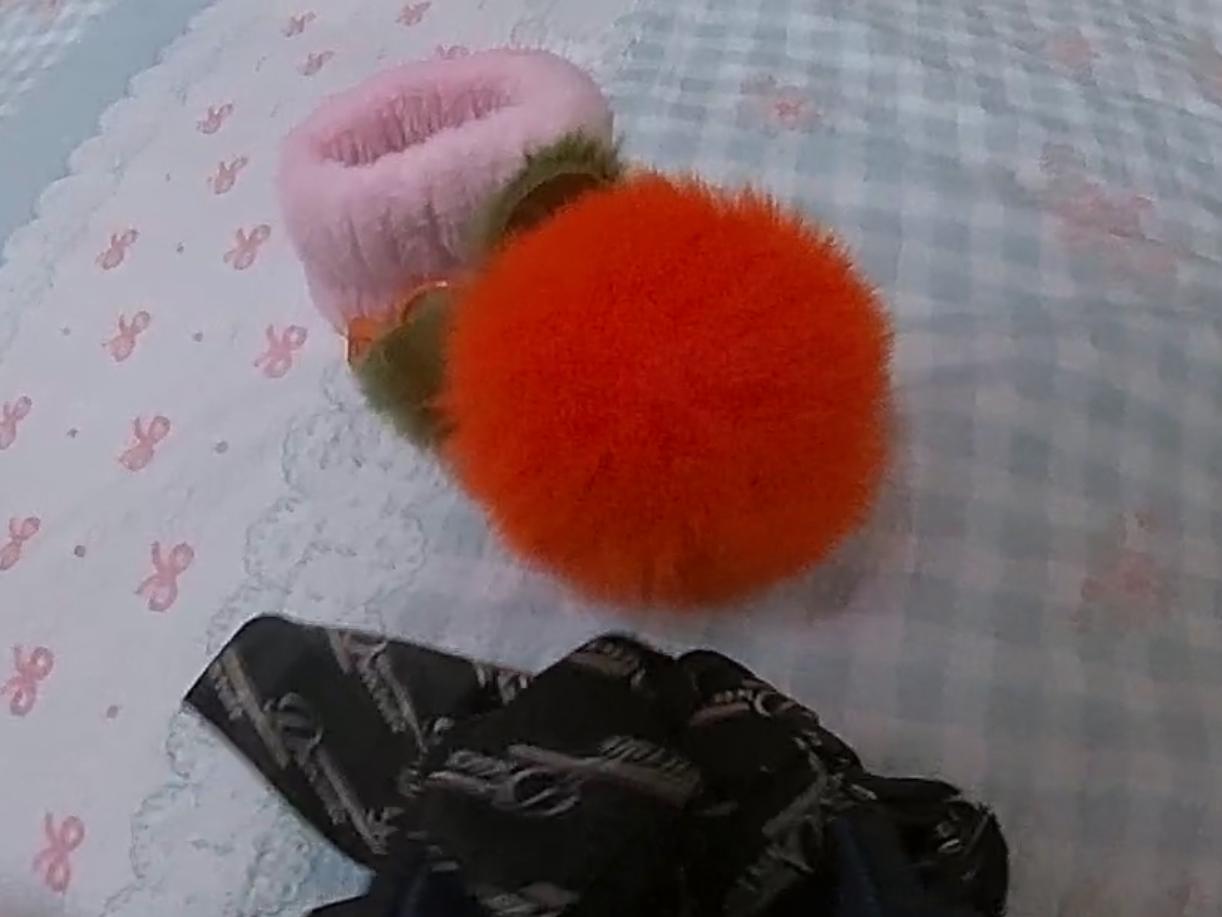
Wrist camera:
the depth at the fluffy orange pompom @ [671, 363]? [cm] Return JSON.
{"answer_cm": 12.6}
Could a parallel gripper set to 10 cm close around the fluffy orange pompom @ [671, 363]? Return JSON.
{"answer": true}
